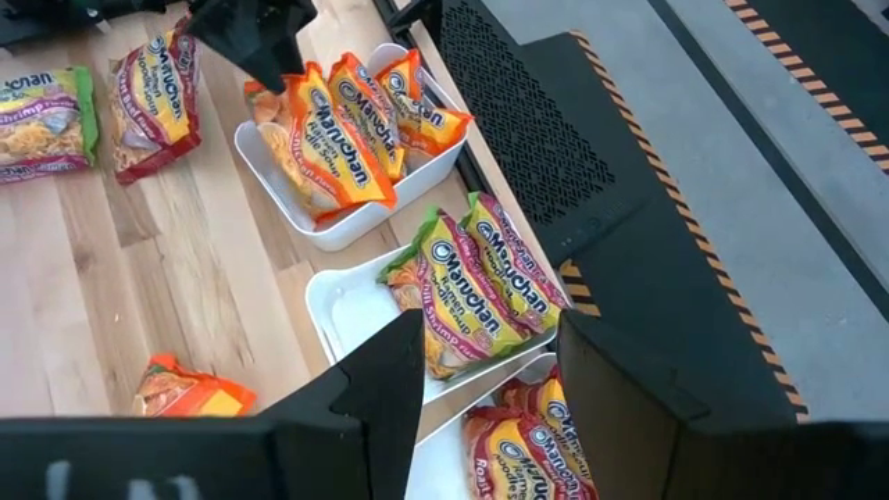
**Question:** What would it take, sideways and vertically, for the arm to point at the orange Maruchan packet near (181, 393)?
(A) right 24.4 cm and up 19.4 cm
(B) right 24.4 cm and down 19.4 cm
(C) left 24.4 cm and down 19.4 cm
(D) left 24.4 cm and up 19.4 cm
**Answer:** (C) left 24.4 cm and down 19.4 cm

**Question:** How far must the jaws travel forward to reach the level of the orange Maruchan packet near (181, 393)?
(A) 22.1 cm
(B) 87.5 cm
(C) 44.0 cm
**Answer:** (A) 22.1 cm

